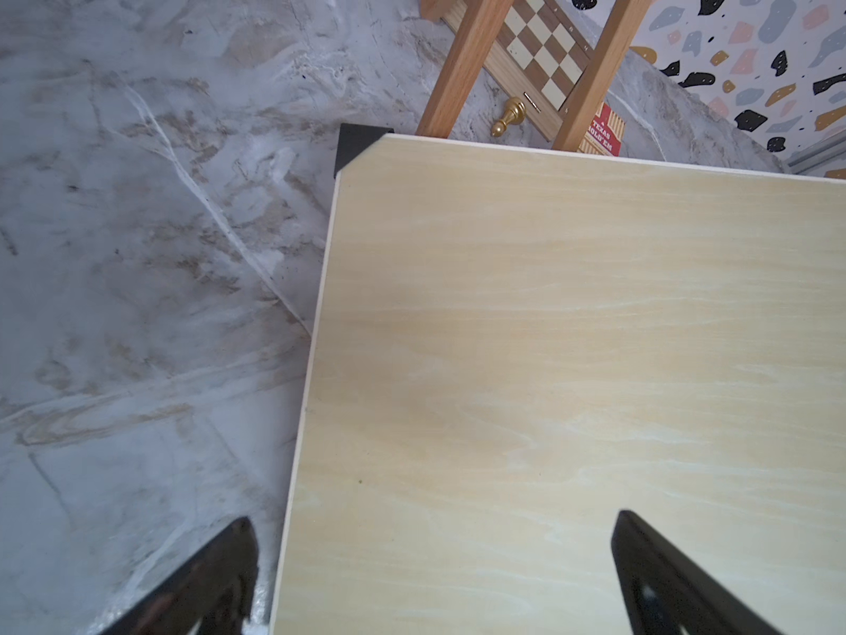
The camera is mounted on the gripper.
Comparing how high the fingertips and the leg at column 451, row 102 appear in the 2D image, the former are lower.
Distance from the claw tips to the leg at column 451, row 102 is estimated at 23 centimetres.
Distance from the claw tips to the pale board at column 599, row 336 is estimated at 15 centimetres.
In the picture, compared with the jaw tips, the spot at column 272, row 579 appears lower.
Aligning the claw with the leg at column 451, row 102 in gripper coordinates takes 1 centimetre to the right and 11 centimetres up.
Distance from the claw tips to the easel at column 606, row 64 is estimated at 30 centimetres.
